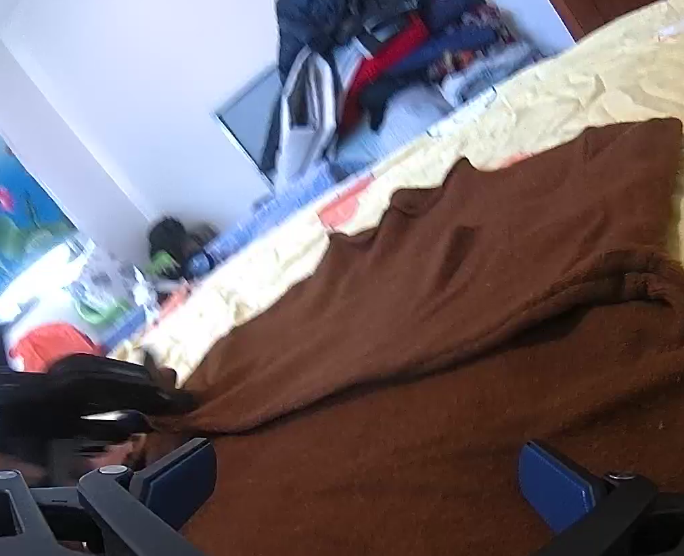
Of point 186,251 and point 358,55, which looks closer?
point 358,55

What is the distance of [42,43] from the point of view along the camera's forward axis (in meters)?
2.586

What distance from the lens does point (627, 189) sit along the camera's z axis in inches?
8.09

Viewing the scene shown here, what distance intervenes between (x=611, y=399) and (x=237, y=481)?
199 millimetres

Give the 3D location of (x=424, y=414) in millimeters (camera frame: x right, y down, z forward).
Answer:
(33, 55, 197)

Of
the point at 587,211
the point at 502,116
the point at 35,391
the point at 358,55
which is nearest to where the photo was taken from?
the point at 587,211

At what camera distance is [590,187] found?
23.5cm

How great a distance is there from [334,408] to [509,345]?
97mm

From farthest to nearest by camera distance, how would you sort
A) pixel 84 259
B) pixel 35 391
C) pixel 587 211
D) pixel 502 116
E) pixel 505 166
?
pixel 84 259
pixel 502 116
pixel 505 166
pixel 35 391
pixel 587 211

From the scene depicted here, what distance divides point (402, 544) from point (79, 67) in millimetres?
3292

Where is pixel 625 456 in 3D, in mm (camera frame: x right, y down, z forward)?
(79, 48, 118)

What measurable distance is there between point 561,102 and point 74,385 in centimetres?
44.0

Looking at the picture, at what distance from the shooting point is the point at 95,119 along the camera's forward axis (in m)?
2.789

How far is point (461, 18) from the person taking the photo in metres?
1.849

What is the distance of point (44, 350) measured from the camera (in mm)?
1462

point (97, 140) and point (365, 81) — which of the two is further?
point (97, 140)

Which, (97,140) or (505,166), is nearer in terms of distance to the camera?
(505,166)

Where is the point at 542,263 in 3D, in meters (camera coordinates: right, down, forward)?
(0.091, -0.008, 0.217)

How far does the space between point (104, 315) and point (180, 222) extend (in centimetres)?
85.5

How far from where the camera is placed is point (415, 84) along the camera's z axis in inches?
74.27

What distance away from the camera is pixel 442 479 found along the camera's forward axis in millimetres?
161

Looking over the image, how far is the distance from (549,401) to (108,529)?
0.138 metres

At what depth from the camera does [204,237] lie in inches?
116.31
